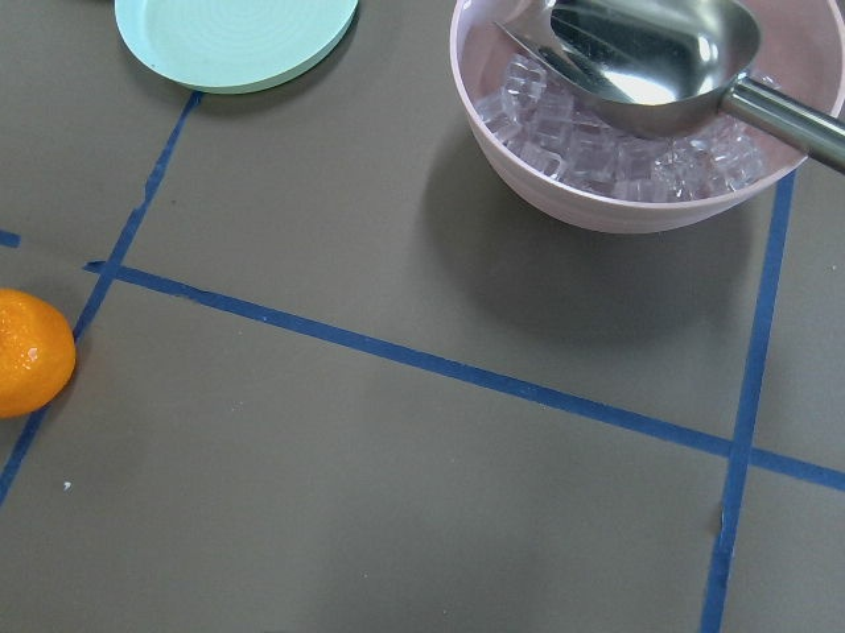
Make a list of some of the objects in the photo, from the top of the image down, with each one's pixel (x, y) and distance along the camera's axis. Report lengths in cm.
1. light green plate: [226, 46]; 44.5 cm
2. pink bowl: [803, 48]; 33.1 cm
3. metal scoop: [646, 67]; 32.5 cm
4. orange fruit: [37, 346]; 34.7 cm

